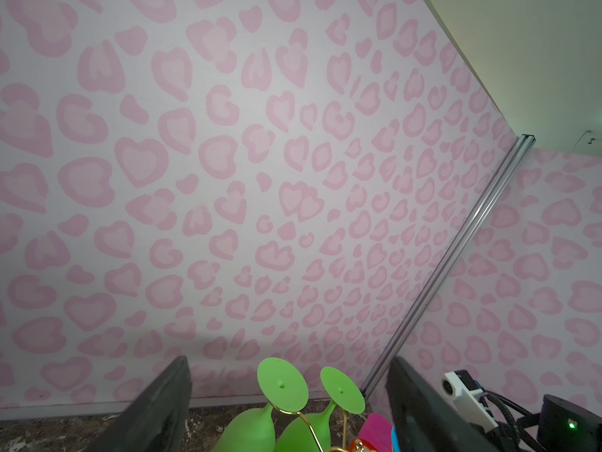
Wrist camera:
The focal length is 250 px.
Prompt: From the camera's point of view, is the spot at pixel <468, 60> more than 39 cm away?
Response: yes

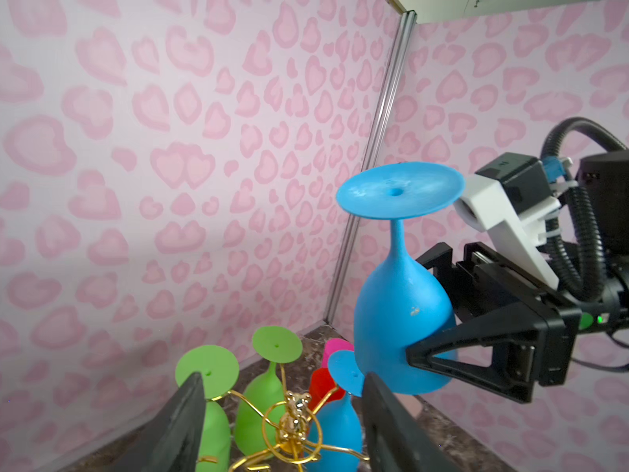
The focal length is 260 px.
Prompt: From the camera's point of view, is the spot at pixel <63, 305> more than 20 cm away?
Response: yes

